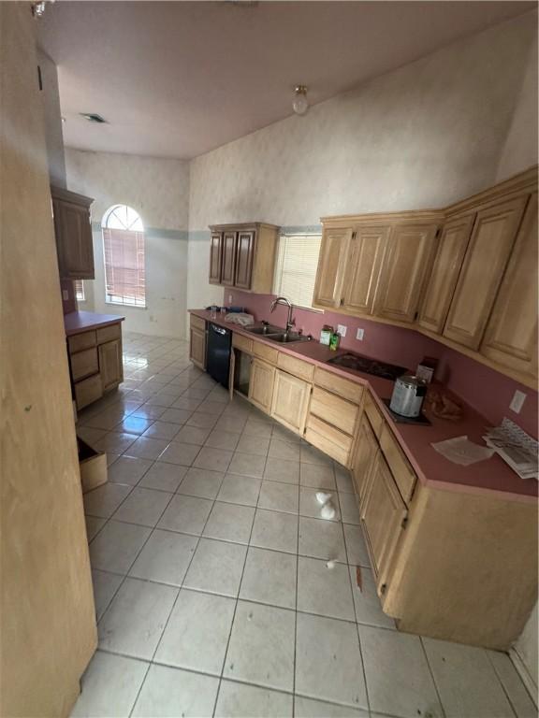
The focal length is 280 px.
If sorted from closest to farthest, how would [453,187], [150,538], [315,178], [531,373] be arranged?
[531,373] < [150,538] < [453,187] < [315,178]

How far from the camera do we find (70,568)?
1027mm

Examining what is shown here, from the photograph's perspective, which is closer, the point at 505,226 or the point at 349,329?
the point at 505,226

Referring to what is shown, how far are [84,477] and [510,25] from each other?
4107 mm

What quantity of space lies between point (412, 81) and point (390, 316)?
6.20 ft

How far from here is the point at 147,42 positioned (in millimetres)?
2330

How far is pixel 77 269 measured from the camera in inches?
126

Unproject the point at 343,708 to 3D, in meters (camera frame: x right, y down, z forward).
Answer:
(0.31, 1.46, 1.19)

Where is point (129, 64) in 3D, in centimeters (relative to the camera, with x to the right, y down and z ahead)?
(-130, -274, 265)

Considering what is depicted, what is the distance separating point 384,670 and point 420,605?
323 millimetres

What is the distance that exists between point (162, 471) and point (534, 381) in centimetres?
245

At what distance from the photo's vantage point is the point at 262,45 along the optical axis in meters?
2.22

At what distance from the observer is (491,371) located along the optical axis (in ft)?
5.80

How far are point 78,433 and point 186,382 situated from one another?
60.7 inches

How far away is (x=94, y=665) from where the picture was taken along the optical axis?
1225 millimetres

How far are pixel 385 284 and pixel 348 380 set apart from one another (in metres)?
0.83

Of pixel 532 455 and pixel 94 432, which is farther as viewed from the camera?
pixel 94 432

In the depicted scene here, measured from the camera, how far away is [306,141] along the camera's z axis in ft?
10.4

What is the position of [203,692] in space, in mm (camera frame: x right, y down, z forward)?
(-275, 1390, 1188)

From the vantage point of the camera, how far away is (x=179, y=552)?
5.67 feet

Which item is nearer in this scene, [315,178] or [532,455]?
[532,455]

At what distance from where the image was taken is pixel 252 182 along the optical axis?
13.1 ft

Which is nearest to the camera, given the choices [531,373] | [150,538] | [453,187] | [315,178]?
[531,373]
